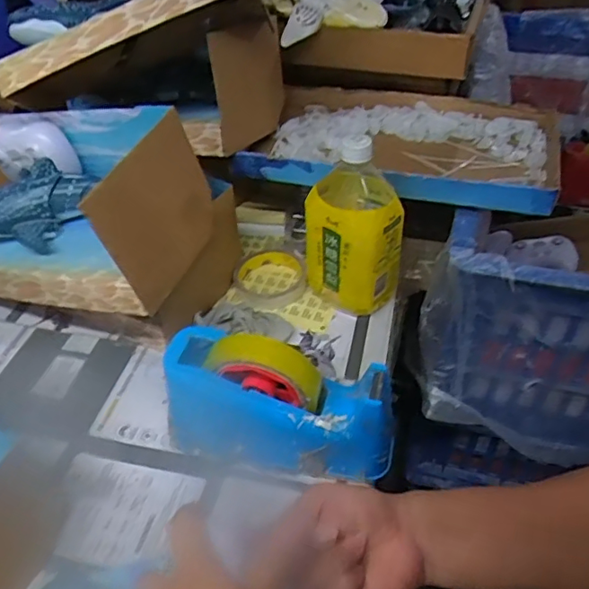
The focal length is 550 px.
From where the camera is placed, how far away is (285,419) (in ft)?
1.495

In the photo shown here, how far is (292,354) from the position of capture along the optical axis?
0.456m

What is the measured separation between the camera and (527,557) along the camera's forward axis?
374 millimetres

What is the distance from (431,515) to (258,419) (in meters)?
0.154

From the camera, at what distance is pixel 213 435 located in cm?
47.9

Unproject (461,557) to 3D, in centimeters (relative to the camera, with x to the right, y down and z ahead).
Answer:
(11.3, 17.7, 37.1)

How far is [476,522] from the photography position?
38.4 cm

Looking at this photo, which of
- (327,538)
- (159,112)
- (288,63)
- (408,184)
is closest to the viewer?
(327,538)

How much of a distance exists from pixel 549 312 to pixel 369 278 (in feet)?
0.631

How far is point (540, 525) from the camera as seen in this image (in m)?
0.383

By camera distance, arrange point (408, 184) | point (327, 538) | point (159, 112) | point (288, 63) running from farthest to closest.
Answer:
point (288, 63)
point (408, 184)
point (159, 112)
point (327, 538)

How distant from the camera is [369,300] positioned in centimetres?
62.1

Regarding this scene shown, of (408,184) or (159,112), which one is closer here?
(159,112)

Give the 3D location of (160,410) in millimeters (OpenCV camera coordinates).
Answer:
(-133, 115, 546)

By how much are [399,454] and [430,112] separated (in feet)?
1.650

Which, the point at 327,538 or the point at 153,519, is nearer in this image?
the point at 327,538

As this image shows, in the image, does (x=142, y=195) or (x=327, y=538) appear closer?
(x=327, y=538)

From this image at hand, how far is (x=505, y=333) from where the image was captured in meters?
0.611

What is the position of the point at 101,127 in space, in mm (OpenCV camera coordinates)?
(-207, -180, 594)

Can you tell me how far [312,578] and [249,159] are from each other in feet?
1.469

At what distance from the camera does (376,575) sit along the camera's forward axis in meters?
0.357

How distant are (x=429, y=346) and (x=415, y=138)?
0.887 feet

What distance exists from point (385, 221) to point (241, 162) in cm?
19.5
